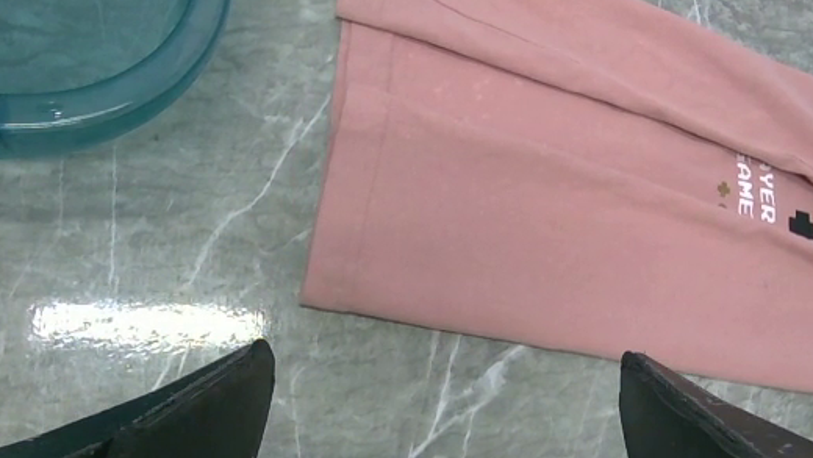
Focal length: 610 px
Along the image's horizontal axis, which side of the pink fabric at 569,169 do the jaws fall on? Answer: left
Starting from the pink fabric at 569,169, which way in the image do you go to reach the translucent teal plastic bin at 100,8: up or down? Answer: up
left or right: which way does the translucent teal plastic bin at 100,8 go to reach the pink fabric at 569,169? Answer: right
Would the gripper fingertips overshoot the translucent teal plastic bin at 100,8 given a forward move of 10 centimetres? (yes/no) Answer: no
